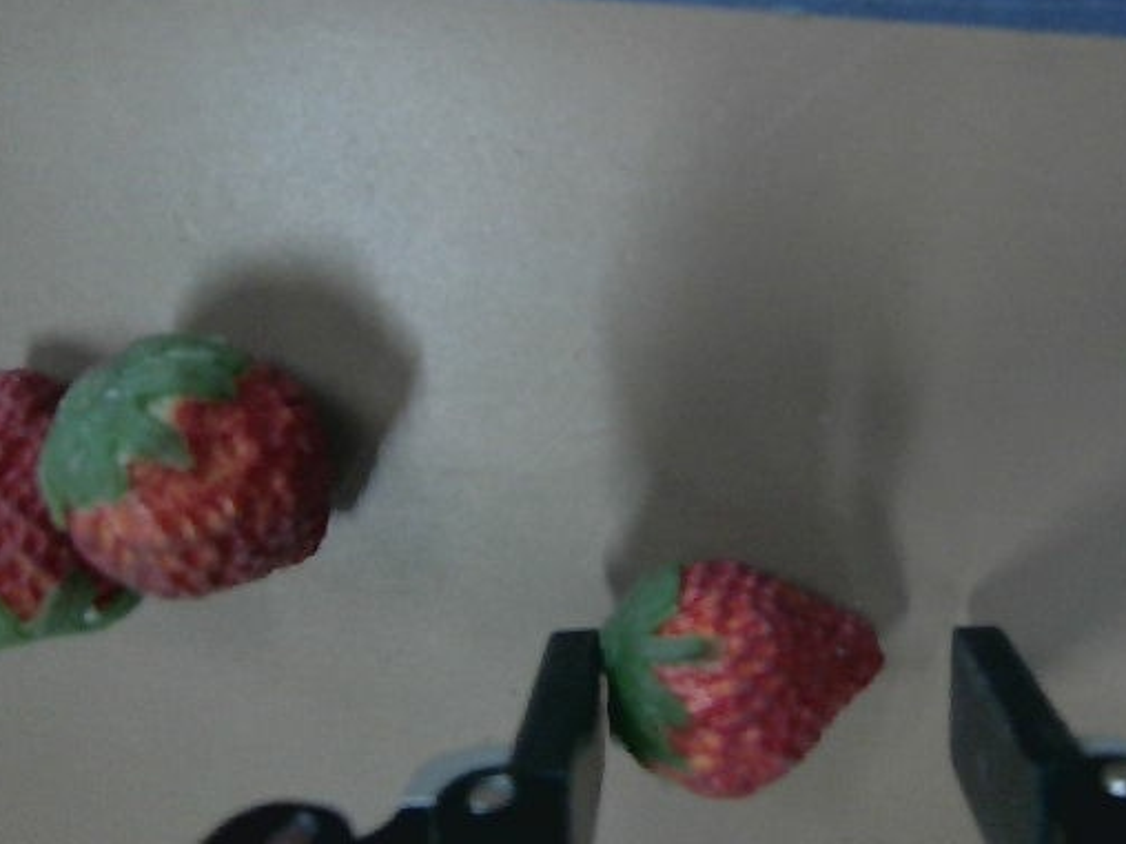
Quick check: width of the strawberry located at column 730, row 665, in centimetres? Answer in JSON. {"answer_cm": 3.1}
